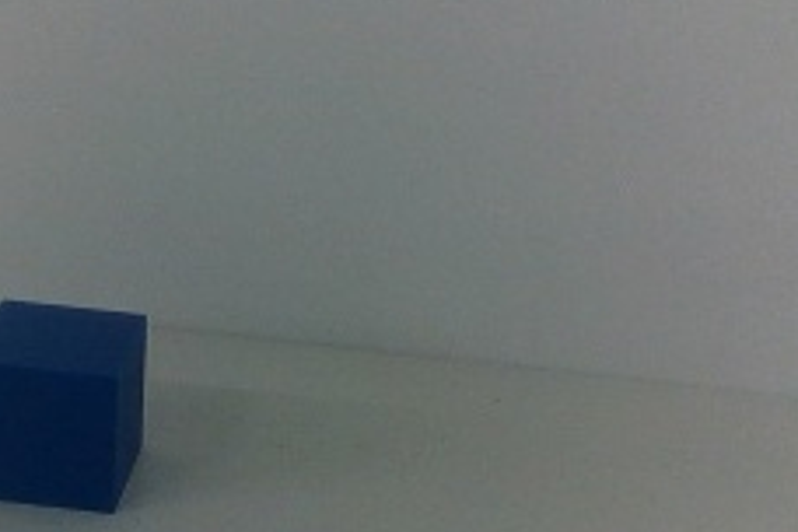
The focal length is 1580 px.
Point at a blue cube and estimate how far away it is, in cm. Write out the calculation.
Pixel: (54, 358)
Edge pixels: (41, 502), (62, 307)
Span in the image = √((62 - 41)² + (502 - 307)²) = 196 px
Actual span ≈ 6.8 cm
Distance from the camera = focal length × actual span / span in the image = 1580 × 6.8 / 196 = 54.8 cm
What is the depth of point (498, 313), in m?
0.651
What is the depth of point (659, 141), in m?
0.614
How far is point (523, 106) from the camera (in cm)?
61.4
